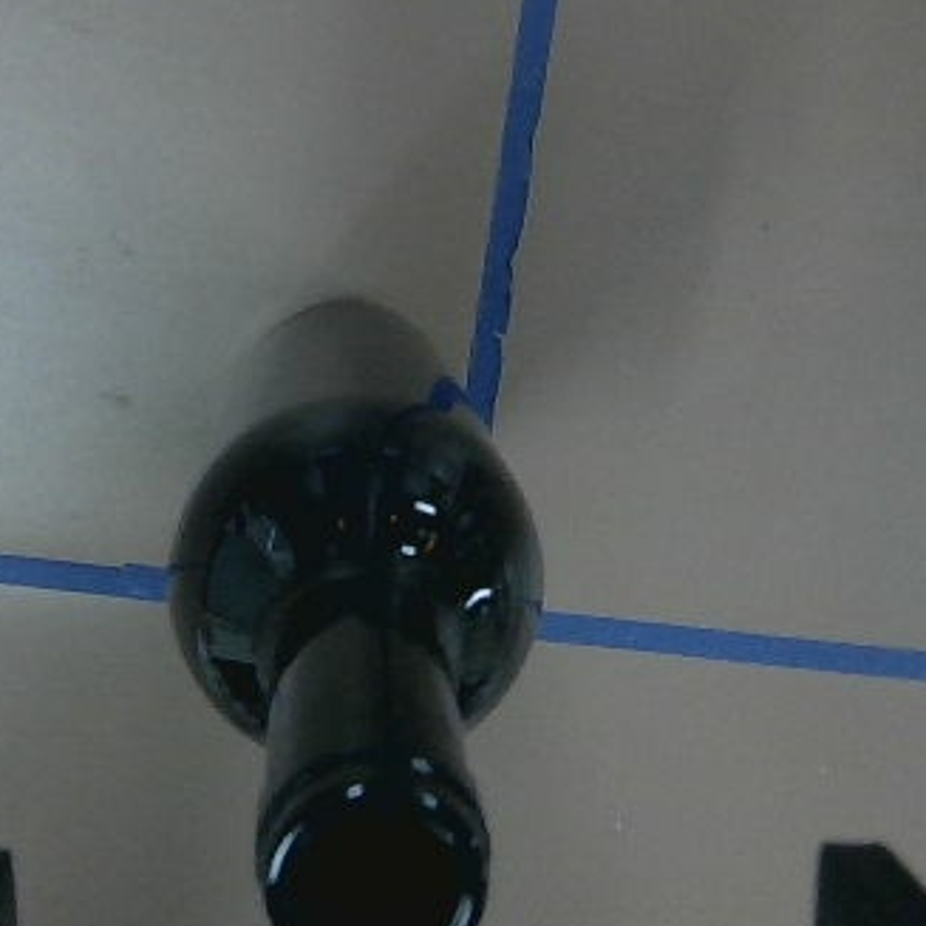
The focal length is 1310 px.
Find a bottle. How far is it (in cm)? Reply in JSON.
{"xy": [358, 570], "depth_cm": 21.8}
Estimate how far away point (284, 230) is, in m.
0.386
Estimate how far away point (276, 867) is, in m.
0.155
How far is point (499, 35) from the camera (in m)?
0.372
